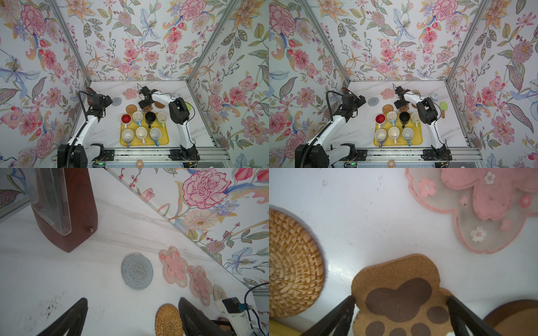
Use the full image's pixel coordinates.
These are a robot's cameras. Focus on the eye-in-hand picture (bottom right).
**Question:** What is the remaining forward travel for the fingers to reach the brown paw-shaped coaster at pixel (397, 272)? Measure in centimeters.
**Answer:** ~0.8 centimeters

